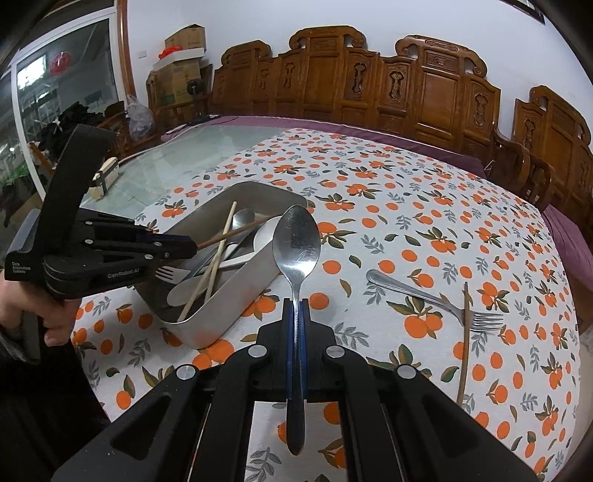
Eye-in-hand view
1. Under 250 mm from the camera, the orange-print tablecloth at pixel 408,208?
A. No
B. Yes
A.
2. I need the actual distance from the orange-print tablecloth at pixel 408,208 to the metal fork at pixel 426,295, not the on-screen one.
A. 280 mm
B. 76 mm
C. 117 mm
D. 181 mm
D.
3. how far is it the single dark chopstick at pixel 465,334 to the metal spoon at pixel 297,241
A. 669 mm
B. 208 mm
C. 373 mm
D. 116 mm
B.
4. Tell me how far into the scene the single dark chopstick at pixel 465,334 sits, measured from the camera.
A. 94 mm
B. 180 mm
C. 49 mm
B.
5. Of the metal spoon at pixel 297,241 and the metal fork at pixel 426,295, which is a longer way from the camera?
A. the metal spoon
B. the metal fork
B.
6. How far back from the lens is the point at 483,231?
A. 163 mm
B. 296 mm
B.
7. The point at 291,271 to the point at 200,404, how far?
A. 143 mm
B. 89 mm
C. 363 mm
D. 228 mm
B.
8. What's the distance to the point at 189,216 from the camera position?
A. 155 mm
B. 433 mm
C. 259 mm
C.
